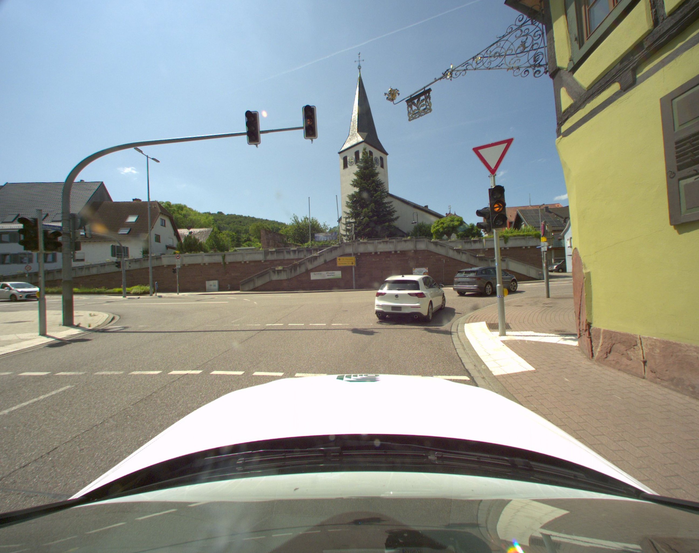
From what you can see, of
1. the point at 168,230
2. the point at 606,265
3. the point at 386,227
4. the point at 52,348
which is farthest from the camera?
the point at 168,230

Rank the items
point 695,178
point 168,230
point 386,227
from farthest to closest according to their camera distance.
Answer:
point 168,230
point 386,227
point 695,178

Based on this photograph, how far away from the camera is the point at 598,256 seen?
371 centimetres

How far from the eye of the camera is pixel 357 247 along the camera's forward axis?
95.4 feet

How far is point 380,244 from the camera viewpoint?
1142 inches

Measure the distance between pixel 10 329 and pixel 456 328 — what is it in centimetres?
1335

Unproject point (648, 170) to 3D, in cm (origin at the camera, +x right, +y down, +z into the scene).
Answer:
(340, -119, 302)

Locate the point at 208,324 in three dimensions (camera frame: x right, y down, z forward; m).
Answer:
(-4.74, 1.59, 8.48)

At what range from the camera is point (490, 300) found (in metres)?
12.3

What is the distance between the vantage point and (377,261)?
1167 inches

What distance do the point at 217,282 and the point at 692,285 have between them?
36128 mm

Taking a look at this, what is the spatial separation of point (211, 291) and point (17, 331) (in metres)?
25.7

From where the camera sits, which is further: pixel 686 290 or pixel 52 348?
pixel 52 348

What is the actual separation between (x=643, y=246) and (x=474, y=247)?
30.9 metres

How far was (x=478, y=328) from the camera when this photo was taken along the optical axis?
686 cm

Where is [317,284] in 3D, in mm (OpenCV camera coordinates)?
(-4166, 1100, 29819)

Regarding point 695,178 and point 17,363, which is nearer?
point 695,178

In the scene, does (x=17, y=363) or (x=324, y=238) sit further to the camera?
(x=324, y=238)

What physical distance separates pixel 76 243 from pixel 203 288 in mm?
25380

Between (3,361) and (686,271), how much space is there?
35.5ft

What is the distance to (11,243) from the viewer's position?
3545 cm

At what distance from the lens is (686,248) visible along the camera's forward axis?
271cm

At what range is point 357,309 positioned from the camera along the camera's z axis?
10.9m
